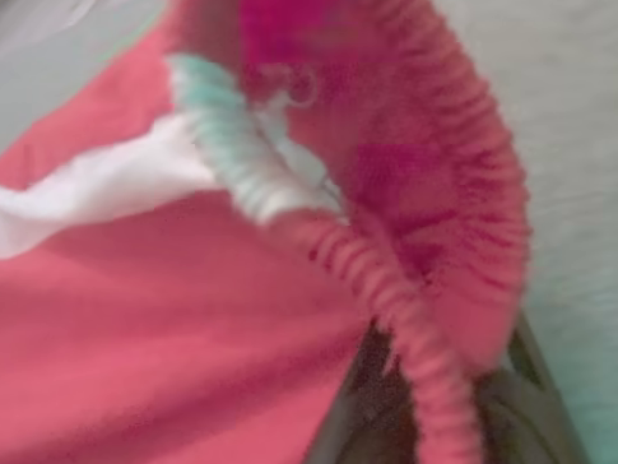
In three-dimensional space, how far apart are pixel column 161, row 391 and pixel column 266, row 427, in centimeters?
about 2.4 cm
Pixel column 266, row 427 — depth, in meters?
about 0.113 m
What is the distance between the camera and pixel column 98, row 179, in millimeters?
about 159 mm
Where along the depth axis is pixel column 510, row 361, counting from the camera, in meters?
about 0.081 m
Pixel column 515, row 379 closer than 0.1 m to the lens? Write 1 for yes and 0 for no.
1
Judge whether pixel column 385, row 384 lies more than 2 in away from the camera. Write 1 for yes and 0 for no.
1
